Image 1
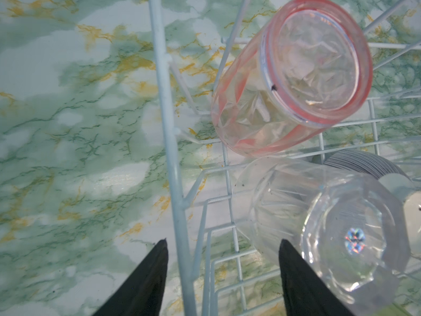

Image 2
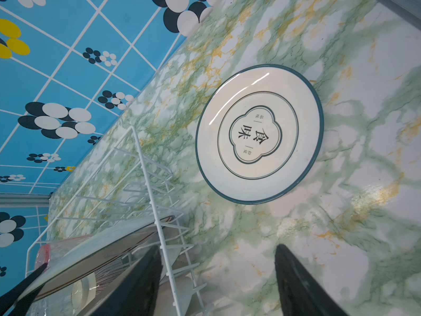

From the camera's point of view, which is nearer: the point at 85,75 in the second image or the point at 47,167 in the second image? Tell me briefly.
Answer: The point at 85,75 in the second image is nearer the lens.
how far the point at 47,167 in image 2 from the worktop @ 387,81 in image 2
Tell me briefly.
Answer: Just about 97.8 centimetres.
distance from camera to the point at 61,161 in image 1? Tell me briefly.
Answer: It's roughly 16.4 centimetres from the lens.
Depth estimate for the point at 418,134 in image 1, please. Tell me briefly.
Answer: 25.1 centimetres.
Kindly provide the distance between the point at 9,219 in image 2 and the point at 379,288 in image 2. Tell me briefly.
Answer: It's about 111.4 centimetres.
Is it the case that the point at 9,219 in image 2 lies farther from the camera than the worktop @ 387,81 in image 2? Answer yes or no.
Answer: yes
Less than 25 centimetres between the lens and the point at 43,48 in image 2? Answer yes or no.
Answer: no
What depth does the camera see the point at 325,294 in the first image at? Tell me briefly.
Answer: I'd estimate 6.2 centimetres.
